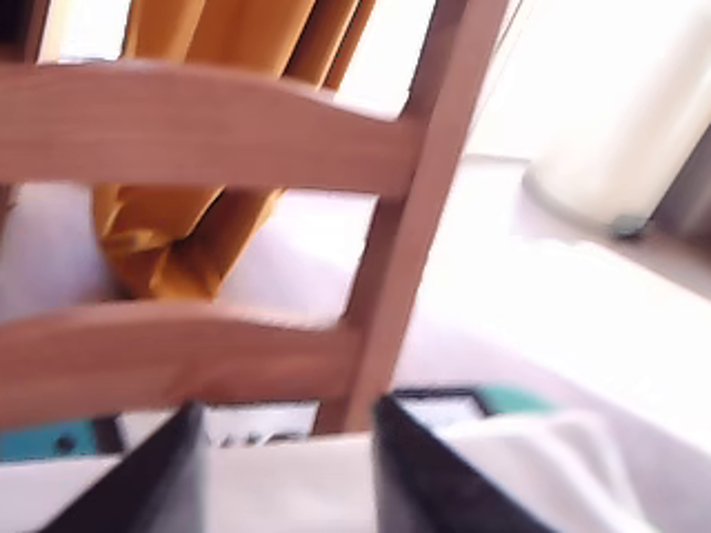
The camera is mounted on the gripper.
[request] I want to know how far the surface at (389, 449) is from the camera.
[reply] About 11.6 cm
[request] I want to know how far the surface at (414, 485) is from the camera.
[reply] About 10.6 cm
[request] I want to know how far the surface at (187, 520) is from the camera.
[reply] About 11.7 cm
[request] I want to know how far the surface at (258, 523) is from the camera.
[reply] About 41.7 cm
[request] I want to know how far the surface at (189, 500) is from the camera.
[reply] About 11.8 cm
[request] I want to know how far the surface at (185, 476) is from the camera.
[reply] About 11.4 cm
